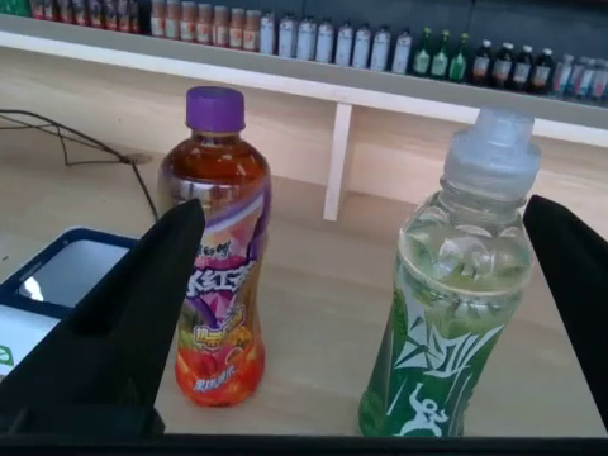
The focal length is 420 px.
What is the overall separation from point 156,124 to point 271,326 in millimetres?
425

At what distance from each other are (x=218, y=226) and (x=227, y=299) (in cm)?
5.2

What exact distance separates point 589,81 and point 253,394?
165.4 centimetres

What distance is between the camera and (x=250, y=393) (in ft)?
0.978

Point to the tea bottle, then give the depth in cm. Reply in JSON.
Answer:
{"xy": [218, 253], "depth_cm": 22.1}

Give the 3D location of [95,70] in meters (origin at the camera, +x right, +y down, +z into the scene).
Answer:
(-0.310, -0.236, 0.640)

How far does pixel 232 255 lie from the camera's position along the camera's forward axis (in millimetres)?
225

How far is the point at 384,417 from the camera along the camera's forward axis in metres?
0.235

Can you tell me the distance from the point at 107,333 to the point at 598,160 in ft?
1.816

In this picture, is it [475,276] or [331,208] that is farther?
[331,208]

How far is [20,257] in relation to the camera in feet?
1.425

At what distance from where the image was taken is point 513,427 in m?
0.299

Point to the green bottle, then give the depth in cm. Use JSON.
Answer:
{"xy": [447, 316], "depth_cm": 17.7}

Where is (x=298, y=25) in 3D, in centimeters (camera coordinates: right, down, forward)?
(-2.3, -81.3, 166.8)

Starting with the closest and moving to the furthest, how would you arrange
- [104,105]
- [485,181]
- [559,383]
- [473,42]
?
[485,181]
[559,383]
[104,105]
[473,42]

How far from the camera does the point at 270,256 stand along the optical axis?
0.459 m

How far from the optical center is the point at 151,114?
0.650 metres

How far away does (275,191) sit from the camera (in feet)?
1.930

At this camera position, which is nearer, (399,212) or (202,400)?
(202,400)
